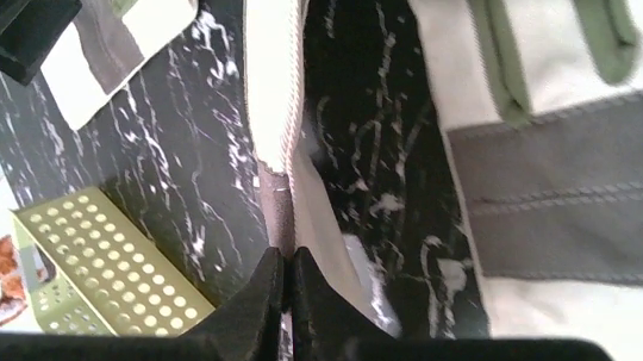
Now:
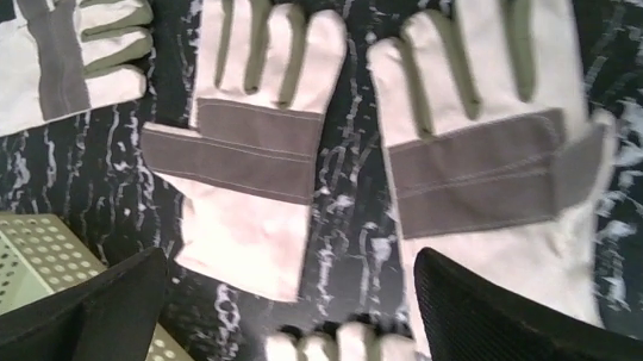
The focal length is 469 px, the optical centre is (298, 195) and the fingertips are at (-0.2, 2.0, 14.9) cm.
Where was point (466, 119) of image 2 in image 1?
[599, 83]
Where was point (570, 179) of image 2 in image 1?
out of view
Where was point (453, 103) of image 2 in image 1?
[571, 48]
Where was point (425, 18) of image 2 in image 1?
out of view
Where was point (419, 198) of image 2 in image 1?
[507, 219]
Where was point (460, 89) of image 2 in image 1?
[587, 19]
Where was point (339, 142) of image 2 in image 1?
[372, 114]
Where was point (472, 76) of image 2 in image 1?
out of view
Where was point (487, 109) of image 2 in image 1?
out of view
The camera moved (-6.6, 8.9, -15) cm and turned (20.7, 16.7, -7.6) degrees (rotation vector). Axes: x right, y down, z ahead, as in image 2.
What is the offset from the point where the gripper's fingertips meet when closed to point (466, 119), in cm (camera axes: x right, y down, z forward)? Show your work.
Match in image 1: (599, 83)
Lens distortion: small
Without the rotation = (599, 83) rotated by (-20.7, -16.7, 7.6) degrees = (430, 286)
Disparity in y = 286 − 119 = 167 px
Pixels from centre = 286 − 195 = 91 px
Depth = (focal length × move down − pixels from centre × move ahead) ÷ disparity = (469 × 8.9 − 91 × (-15)) ÷ 167 = (4174.1 − (-1365)) ÷ 167 = 5539.1 ÷ 167 = 33.2 cm
Right of the camera = (x − centre x) × depth ÷ focal length = (466 − 298) × 33.2 ÷ 469 = 11.9 cm
Down from the camera = (y − centre y) × depth ÷ focal length = (119 − 195) × 33.2 ÷ 469 = -5.4 cm
Offset = (right, down, depth) − fingertips = (11.9, -5.4, 33.2) − (-0.2, 2.0, 14.9) = (12.1, -7.4, 18.3) cm
Between the fingers? no
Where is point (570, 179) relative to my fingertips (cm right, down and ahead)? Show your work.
Match in image 1: out of view, so can't triangulate
Depth ≈ 27.3 cm
Right of the camera ≈ 16.0 cm
Down from the camera ≈ -1.0 cm
Offset = (right, down, depth) − fingertips = (16.0, -1.0, 27.3) − (-0.2, 2.0, 14.9) = (16.2, -3.0, 12.4) cm
Between the fingers? no
